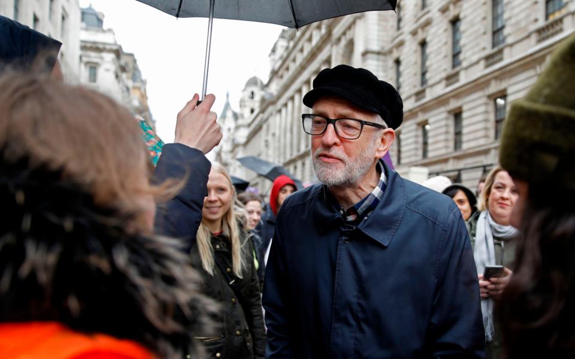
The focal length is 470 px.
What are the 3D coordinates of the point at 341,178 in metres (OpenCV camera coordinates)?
(0.28, -0.01, 2.49)

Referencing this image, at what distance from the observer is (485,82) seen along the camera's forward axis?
2061 centimetres

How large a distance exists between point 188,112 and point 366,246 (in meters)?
1.07

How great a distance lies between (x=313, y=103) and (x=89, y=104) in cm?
169

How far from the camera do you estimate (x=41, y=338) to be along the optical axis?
93 centimetres

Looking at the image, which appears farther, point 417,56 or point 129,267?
point 417,56

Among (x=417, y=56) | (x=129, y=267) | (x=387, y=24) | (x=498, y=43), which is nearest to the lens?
(x=129, y=267)

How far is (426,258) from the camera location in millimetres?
2271

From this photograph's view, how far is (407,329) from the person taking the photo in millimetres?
2201

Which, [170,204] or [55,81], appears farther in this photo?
[170,204]

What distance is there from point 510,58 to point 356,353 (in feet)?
64.6

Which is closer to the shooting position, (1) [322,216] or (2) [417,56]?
(1) [322,216]

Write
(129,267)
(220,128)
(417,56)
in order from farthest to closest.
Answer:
1. (417,56)
2. (220,128)
3. (129,267)

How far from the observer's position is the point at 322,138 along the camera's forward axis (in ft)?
8.45

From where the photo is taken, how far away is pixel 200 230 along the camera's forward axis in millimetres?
3643

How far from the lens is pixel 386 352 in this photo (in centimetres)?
217

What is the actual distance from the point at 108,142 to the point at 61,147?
101mm

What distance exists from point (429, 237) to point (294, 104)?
59.1m

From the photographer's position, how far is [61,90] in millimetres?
1078

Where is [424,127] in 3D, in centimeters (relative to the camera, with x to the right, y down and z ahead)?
(765, -288, 2623)

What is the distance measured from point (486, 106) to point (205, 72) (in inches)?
802

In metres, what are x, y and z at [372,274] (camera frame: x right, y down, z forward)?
(0.41, 0.45, 2.26)

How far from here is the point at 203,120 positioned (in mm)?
2094
